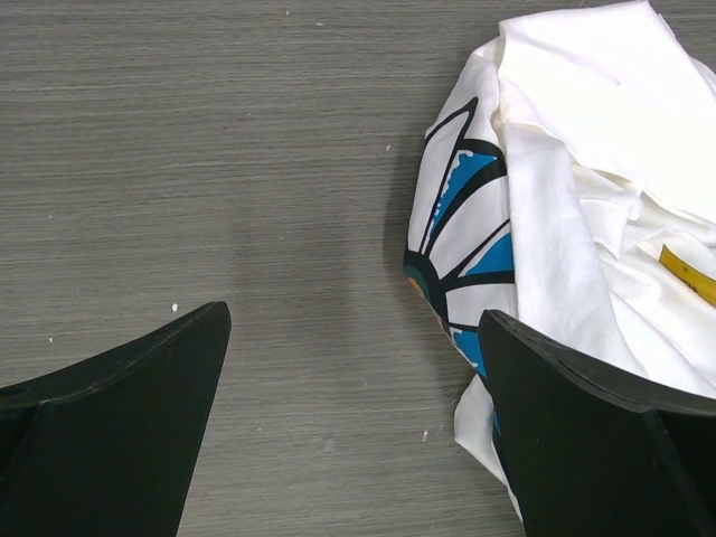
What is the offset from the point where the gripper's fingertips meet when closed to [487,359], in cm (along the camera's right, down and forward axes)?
(4.4, 1.2, -0.7)

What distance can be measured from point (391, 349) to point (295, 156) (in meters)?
0.141

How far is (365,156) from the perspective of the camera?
0.942 ft

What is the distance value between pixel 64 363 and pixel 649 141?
388 millimetres

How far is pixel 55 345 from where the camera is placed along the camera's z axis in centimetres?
27.7

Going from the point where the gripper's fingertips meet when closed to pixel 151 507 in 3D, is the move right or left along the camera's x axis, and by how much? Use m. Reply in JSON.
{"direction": "left", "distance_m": 0.044}

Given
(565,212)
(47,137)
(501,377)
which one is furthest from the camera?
(47,137)

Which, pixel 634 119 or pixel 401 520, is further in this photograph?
pixel 401 520

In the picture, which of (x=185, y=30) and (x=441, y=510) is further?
(x=441, y=510)

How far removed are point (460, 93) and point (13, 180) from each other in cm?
27.9

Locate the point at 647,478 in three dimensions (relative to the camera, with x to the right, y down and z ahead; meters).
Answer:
(0.043, 0.031, 0.064)

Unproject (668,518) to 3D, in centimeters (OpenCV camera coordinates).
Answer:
(4.5, 3.7, 6.4)

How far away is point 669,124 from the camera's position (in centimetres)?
25.8

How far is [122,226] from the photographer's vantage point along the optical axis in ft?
0.910

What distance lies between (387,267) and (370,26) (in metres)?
0.159

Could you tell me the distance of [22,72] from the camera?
0.886 ft

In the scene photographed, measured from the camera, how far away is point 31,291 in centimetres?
27.5

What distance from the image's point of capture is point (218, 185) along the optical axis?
0.281 meters

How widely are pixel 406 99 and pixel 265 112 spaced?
0.092 m

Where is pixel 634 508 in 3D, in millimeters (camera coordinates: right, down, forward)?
(44, 39, 70)

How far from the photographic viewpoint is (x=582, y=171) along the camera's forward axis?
10.13 inches

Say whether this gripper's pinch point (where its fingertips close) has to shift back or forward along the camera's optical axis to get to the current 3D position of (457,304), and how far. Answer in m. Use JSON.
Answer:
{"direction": "forward", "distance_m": 0.077}

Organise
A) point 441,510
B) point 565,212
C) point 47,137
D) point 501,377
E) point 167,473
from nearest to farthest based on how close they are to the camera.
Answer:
point 167,473, point 501,377, point 565,212, point 47,137, point 441,510

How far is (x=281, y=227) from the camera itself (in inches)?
11.20

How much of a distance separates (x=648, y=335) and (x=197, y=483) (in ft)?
0.920

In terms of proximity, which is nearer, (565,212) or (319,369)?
(565,212)

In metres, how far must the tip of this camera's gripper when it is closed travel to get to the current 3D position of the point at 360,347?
0.145
